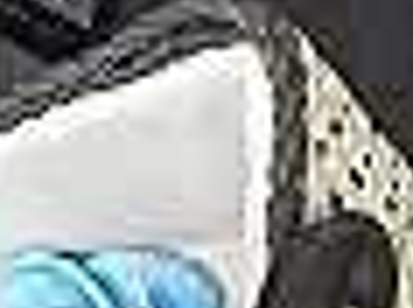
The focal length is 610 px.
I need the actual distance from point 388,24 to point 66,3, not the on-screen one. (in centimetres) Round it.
48

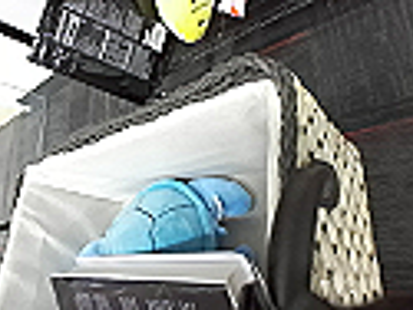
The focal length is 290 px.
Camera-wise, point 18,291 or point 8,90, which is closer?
point 18,291

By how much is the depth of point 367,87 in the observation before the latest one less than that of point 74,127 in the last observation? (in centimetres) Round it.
48

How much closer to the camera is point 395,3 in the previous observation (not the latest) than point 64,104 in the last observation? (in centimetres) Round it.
56

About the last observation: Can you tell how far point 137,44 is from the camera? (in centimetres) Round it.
67

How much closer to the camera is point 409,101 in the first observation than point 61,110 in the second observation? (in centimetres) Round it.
63

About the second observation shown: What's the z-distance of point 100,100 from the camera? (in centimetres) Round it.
131

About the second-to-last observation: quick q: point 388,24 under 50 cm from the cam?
No.

